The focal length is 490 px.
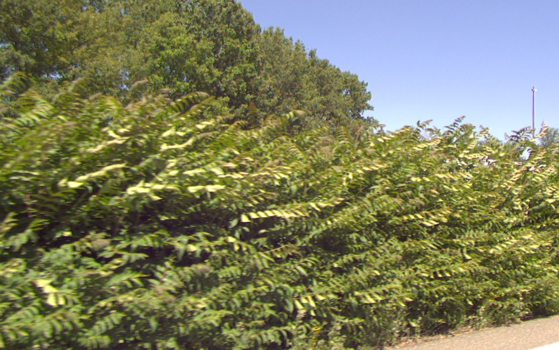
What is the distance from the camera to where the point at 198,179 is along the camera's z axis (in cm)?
404

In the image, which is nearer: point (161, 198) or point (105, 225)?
point (161, 198)

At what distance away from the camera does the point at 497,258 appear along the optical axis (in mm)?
5721

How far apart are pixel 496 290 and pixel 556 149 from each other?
4.56 meters

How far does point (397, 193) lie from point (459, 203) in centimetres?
207

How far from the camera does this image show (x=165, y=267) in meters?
3.91

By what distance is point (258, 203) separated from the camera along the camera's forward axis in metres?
4.52

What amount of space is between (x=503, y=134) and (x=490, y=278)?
392cm

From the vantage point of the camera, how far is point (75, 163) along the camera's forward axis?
382 centimetres

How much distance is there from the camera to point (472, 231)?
5.95m

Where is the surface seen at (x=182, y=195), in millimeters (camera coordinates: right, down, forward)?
(-838, 167, 4179)

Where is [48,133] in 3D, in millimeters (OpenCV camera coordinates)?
(-1961, -339, 4123)

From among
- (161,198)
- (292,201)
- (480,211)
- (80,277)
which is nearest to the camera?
(80,277)

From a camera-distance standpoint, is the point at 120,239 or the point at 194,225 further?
the point at 194,225

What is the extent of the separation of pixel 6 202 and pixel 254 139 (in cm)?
239

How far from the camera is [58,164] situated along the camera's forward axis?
3.74 metres

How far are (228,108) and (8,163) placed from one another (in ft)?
136

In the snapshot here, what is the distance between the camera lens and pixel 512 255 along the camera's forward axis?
18.7ft

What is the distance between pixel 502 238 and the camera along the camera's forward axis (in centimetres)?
675

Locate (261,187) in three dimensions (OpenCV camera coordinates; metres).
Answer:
(-0.16, 0.11, 4.47)

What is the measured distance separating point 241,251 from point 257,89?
1729 inches

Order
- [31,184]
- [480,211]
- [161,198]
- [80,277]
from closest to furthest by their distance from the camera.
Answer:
1. [80,277]
2. [161,198]
3. [31,184]
4. [480,211]

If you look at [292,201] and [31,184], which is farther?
[292,201]
